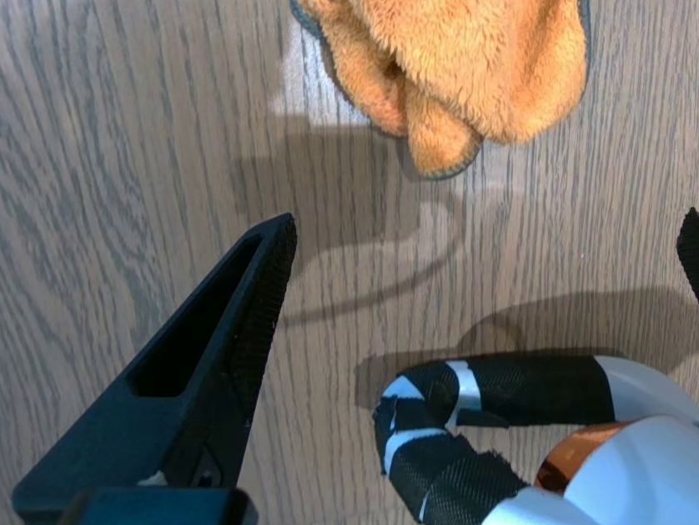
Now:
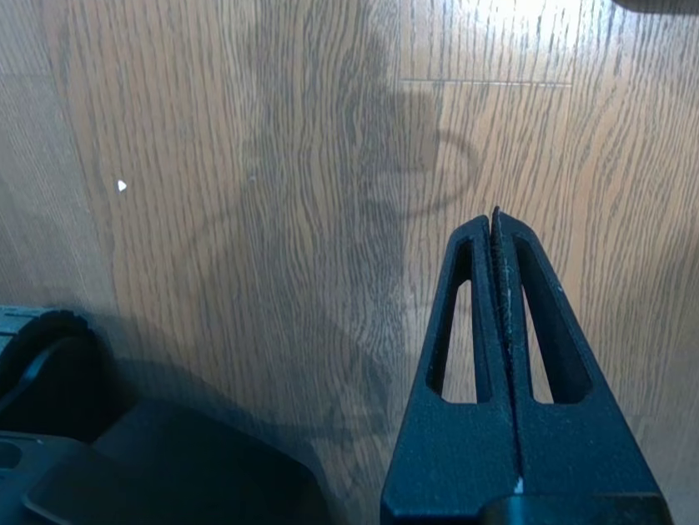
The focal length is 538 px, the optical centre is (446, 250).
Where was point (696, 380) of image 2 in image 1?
out of view
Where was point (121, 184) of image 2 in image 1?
out of view
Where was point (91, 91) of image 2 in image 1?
out of view
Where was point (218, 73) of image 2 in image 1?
out of view
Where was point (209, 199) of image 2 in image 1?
out of view
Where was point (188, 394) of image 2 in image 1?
out of view
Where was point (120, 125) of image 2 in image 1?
out of view
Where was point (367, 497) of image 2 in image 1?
out of view
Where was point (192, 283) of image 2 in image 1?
out of view
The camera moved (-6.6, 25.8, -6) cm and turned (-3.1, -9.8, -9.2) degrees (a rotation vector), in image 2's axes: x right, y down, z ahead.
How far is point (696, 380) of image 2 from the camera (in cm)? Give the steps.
In image 1: out of view, so can't triangulate
Depth by eye ≈ 50.8 cm
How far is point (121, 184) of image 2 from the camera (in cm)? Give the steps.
In image 1: out of view, so can't triangulate
Depth by eye ≈ 42.6 cm
